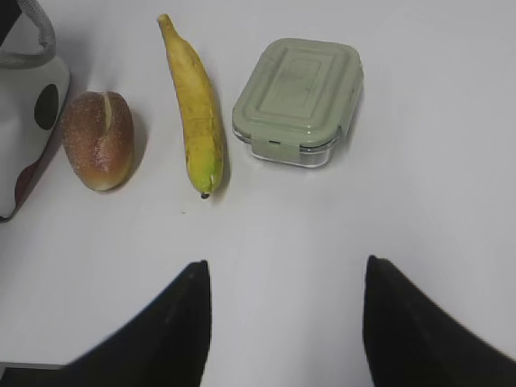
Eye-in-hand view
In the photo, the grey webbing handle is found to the left of the gripper.
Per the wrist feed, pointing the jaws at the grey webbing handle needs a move up.
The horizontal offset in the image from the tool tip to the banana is 0.075 m left.
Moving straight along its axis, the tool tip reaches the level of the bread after 0.319 m.
